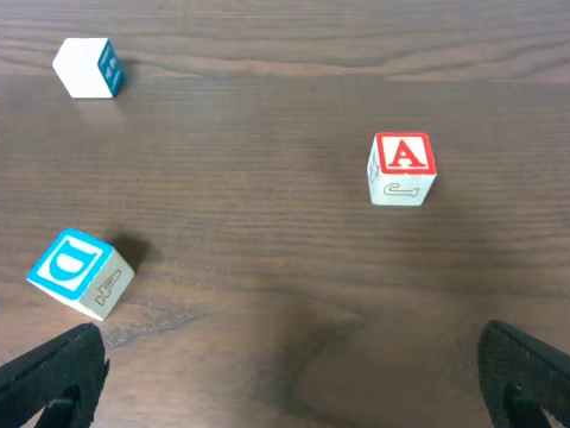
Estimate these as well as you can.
[request] Is a rightward sweep from the image centre the one that risks meeting the cube seen at <87, 64>?
[reply] no
[request] Which direction in the picture, left or right, would the block seen at <81, 272> travel if it were pushed directly toward the gripper?
[reply] right
[request] With y measured upward from the image's bottom edge, is the y of the block seen at <81, 272> greater than the y of the cube seen at <87, 64>?
[reply] no
[request] If a depth cutoff kept only the closer of the cube seen at <87, 64> and the block seen at <81, 272>, would the cube seen at <87, 64> be cut out?
[reply] yes
